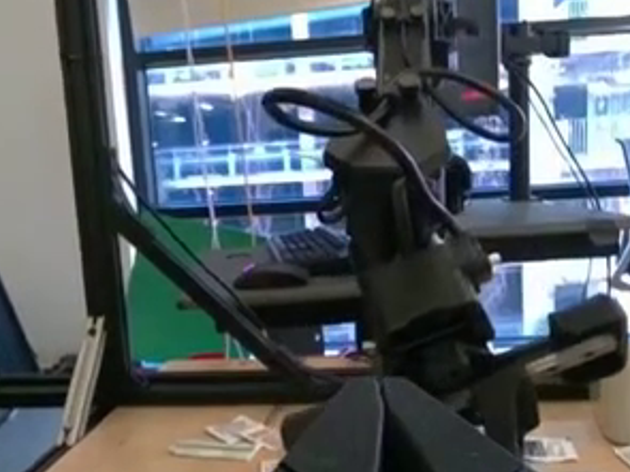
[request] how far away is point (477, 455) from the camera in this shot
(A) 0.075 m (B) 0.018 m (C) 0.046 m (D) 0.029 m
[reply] (A) 0.075 m
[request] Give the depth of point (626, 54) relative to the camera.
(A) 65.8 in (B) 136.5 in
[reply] (B) 136.5 in
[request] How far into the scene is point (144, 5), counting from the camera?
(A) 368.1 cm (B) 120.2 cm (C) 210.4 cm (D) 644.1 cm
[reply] (A) 368.1 cm
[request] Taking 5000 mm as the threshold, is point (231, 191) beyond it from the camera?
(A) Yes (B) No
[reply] (B) No
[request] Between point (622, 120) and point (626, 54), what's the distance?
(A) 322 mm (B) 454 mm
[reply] (A) 322 mm
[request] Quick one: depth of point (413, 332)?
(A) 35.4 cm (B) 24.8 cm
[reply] (A) 35.4 cm
